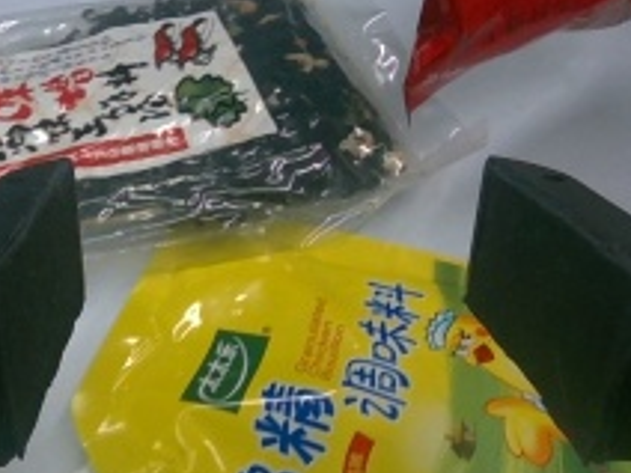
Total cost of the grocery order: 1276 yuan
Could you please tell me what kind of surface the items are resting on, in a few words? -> A plain whitish-grey surface
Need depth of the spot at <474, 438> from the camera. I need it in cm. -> 19.2 centimetres
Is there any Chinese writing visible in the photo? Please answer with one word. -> Yes
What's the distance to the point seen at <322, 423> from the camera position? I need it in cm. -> 19.1 centimetres
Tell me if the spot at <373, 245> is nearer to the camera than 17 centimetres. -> Nope
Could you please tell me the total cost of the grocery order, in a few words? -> 1276 yuan
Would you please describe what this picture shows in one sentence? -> Two dark gripper fingers frame a yellow packet of granulated chicken bouillon, a clear bag of dark food with a white label, and part of a shiny red package on a pale surface.
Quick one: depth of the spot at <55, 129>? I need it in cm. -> 25.4 centimetres
